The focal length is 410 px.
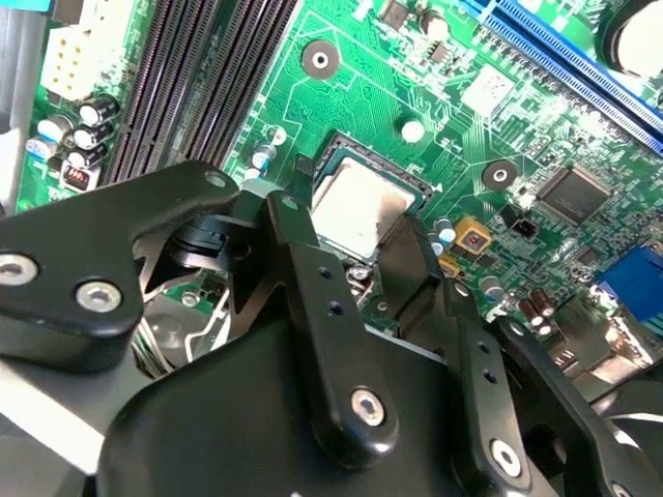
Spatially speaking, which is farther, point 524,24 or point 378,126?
point 378,126

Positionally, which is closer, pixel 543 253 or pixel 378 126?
pixel 378 126

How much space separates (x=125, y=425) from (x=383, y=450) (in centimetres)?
3.6

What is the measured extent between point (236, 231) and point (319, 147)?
57 mm

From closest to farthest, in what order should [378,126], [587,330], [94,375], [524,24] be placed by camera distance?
[94,375]
[524,24]
[378,126]
[587,330]

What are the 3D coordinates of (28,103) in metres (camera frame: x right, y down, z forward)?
(-0.112, -0.053, 0.151)

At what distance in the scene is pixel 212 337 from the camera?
0.199 meters

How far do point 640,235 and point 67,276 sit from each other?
0.622ft

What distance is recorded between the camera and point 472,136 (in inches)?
5.59

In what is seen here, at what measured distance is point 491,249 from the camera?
0.167 meters

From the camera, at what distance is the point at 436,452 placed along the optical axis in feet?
0.233

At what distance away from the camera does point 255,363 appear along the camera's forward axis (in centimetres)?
6.9

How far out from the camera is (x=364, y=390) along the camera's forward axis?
0.067 meters

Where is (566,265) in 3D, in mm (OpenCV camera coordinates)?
(98, 8, 169)

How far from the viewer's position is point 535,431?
9.8cm

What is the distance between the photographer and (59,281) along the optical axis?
0.062 meters

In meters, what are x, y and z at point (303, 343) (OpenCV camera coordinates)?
(-0.005, 0.018, 0.074)

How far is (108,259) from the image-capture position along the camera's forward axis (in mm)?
70

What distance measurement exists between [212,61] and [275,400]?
107 millimetres

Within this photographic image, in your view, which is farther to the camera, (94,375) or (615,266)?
(615,266)

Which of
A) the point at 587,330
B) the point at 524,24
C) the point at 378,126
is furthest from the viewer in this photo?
the point at 587,330

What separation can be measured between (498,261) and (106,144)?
0.159 metres

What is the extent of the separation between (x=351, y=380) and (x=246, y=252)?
0.053 m
